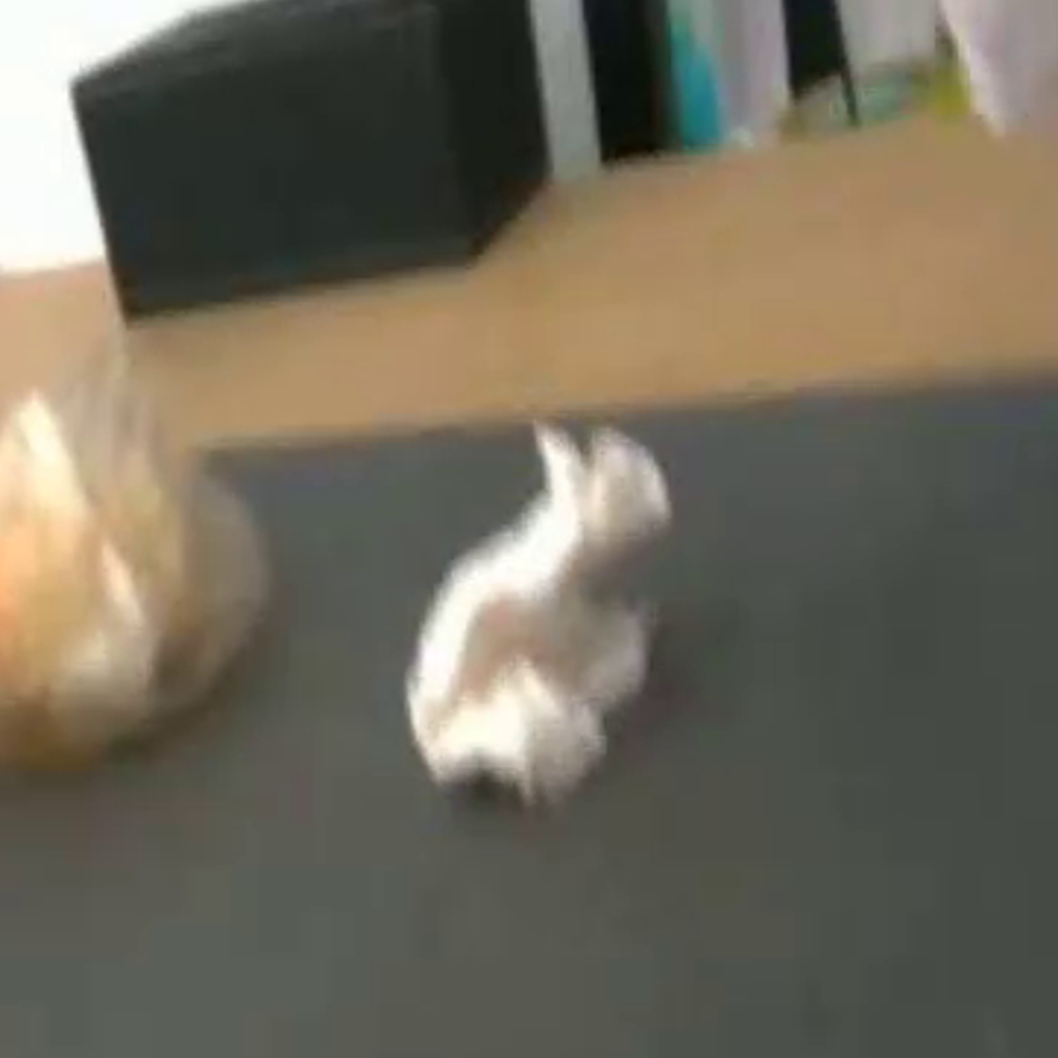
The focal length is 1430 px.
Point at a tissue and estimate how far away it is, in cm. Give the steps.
Pixel: (537, 628)
Opposite edges: (449, 567), (649, 667)
Apparent size = √((649 − 449)² + (667 − 567)²) = 224 px
True size ≈ 5.5 cm
Distance from the camera = focal length × true size / apparent size = 1430 × 5.5 / 224 = 35.1 cm
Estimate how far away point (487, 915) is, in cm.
30.5
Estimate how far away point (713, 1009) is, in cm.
27.0
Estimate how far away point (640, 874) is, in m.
0.30
